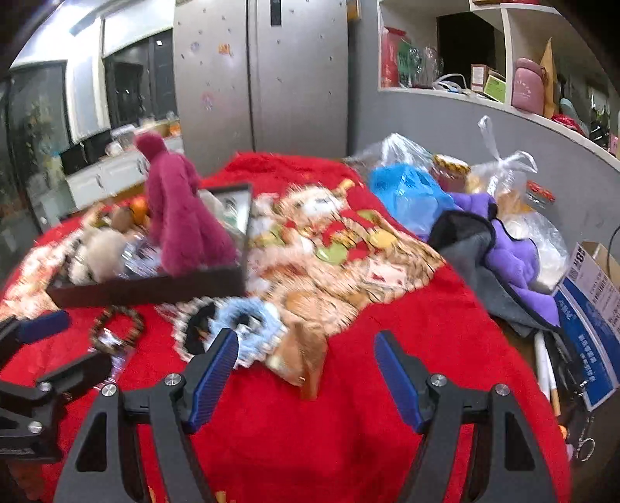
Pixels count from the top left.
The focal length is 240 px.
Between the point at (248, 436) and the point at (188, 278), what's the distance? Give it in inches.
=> 5.6 inches
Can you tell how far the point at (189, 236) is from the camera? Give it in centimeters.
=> 18.4 centimeters
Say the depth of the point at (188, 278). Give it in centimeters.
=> 19.9 centimeters
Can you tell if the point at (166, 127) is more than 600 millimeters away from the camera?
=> yes
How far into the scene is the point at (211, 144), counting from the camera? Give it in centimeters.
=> 107.1 centimeters
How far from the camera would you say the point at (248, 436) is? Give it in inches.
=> 5.0 inches
